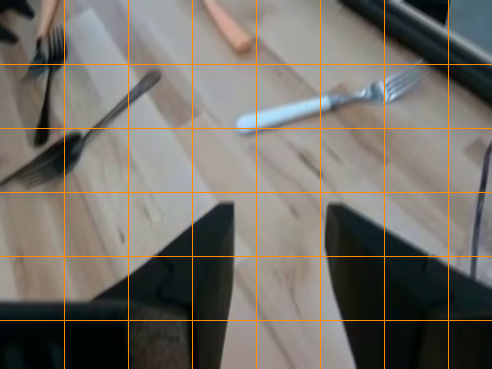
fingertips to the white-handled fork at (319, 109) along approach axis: 264 mm
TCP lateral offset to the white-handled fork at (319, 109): 59 mm to the right
